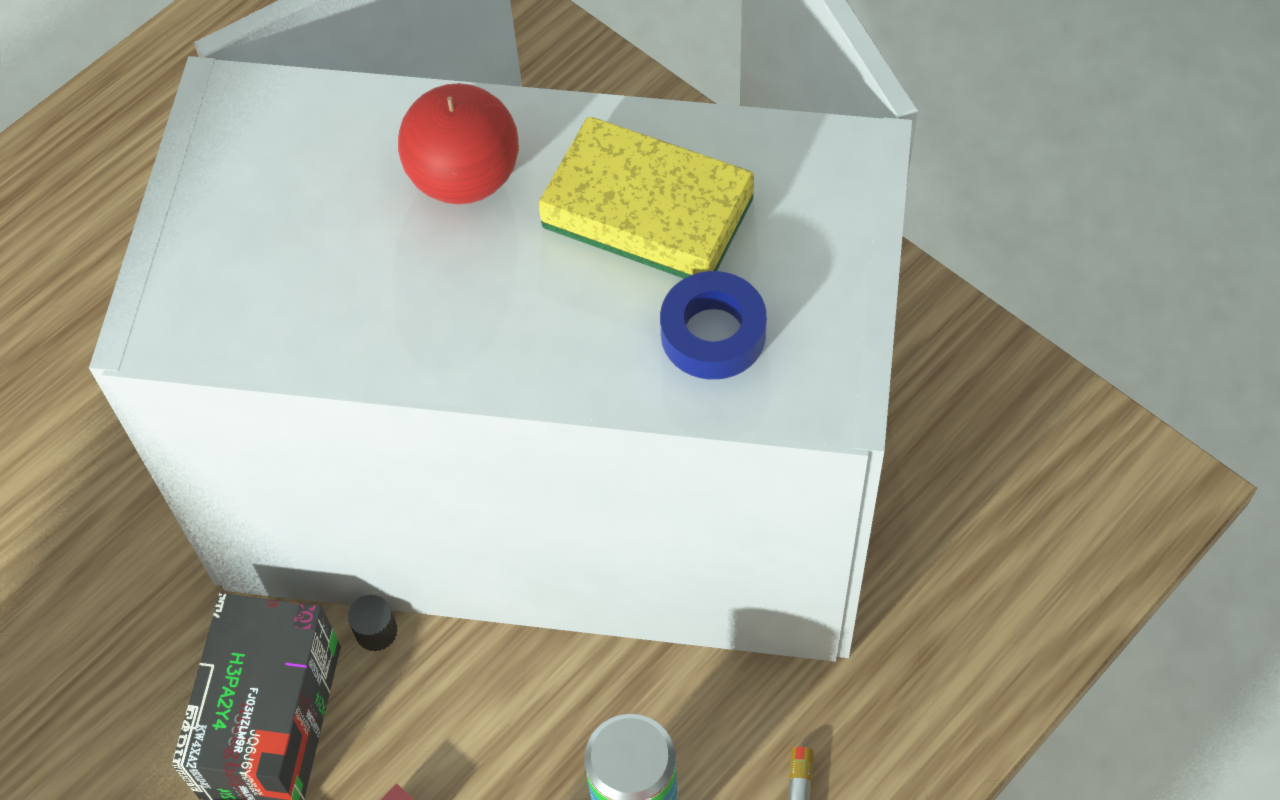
Input: How far apart are the sponge @ (646, 199) and the box @ (258, 700) in real space, point to point?
Output: 41 centimeters
Input: What's the depth of the box @ (258, 700) in this frame?
Output: 119 centimeters
Input: Which one's further back, the sponge @ (646, 199) or the cap @ (372, 622)?
Output: the cap
Input: Figure out whether the spot at (407, 318) or the spot at (498, 581) is nearer the camera.
Output: the spot at (407, 318)
Input: What's the z-distance of the spot at (889, 509) from the camera?
Output: 132 centimeters
Input: Let me know the depth of the spot at (565, 602).
Output: 124 centimeters
